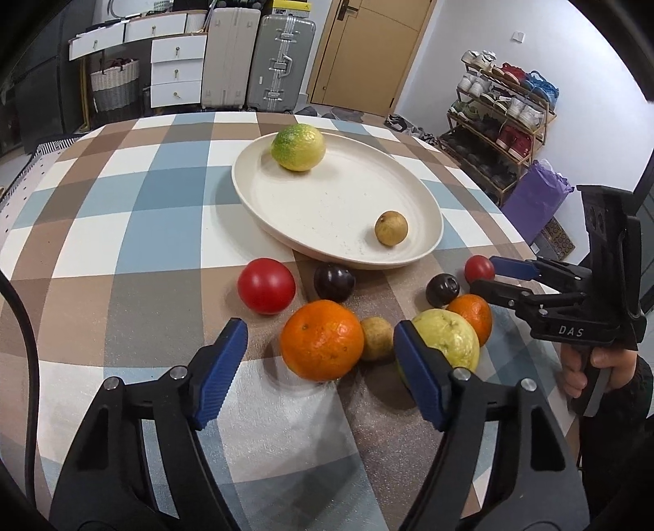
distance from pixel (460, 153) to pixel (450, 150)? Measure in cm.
8.9 centimetres.
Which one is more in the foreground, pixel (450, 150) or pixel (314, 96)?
Pixel (450, 150).
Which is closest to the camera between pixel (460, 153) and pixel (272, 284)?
Pixel (272, 284).
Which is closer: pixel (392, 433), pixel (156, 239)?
Pixel (392, 433).
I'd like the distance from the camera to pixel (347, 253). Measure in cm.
18.8 centimetres.
